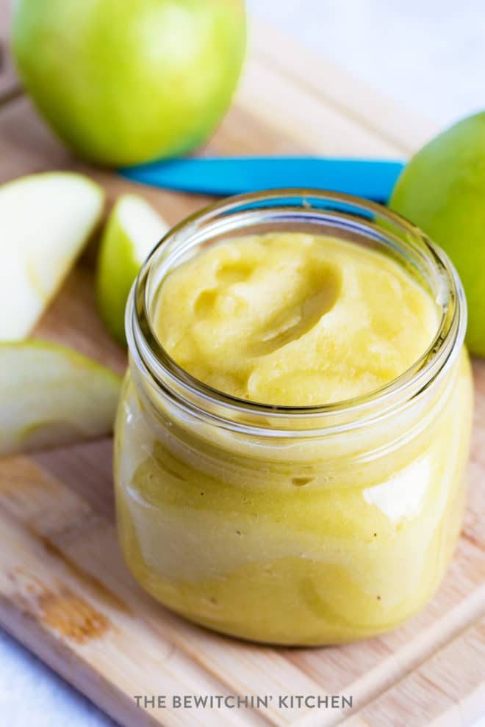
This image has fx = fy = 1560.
[request] As seen in the photo, which lies farther from the camera: the glass mason jar at pixel (295, 469) or the knife at pixel (271, 174)? Format: JSON
[reply] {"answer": "knife"}
[request] Tell me if the glass mason jar at pixel (295, 469) would slide into a 20 centimeters opening without touching the sides. Format: JSON
[reply] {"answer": true}
